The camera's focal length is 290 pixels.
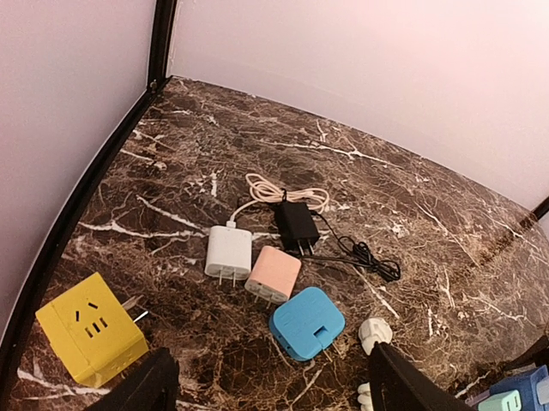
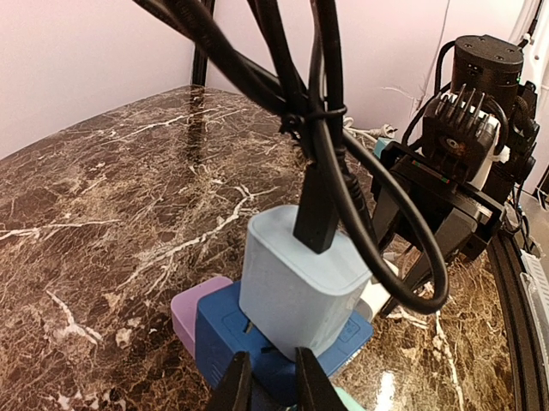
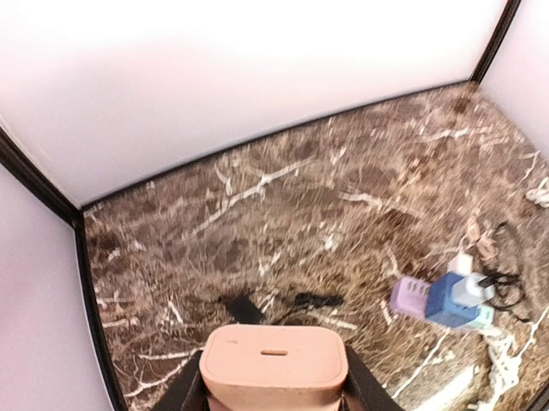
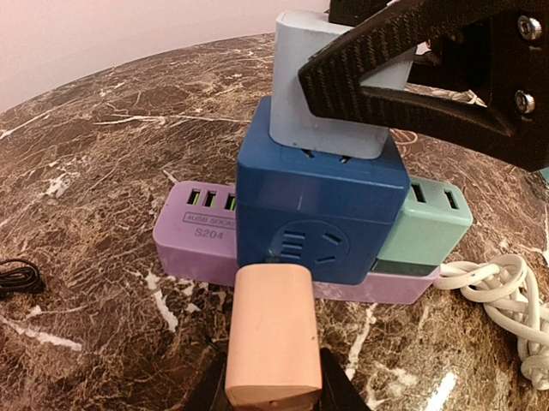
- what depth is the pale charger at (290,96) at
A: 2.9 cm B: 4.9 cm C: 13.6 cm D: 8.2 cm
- D
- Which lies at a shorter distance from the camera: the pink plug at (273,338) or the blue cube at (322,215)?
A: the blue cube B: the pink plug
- B
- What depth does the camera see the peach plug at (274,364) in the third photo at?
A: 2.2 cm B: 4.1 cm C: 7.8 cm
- C
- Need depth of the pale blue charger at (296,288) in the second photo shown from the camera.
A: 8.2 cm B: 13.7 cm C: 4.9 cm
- A
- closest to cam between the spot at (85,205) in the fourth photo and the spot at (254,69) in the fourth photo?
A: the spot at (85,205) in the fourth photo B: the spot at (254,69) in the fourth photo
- A
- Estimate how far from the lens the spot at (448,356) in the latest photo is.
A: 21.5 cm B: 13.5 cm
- B
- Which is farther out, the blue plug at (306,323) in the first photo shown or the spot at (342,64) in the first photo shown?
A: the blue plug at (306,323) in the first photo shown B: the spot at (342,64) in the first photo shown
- B
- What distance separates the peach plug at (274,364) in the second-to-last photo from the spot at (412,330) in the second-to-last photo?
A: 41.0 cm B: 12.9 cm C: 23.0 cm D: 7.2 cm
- A
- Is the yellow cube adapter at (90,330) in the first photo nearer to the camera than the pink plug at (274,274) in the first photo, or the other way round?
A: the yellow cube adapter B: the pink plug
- A
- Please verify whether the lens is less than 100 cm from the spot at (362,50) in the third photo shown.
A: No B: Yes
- B
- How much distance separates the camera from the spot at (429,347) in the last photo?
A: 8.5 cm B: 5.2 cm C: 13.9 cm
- C
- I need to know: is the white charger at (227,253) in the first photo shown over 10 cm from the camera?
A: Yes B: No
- A
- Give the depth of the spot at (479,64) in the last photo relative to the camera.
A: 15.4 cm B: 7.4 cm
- B
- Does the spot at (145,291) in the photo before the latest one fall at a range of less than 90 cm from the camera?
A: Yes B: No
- A
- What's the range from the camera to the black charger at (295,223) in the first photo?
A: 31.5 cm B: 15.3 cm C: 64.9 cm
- A
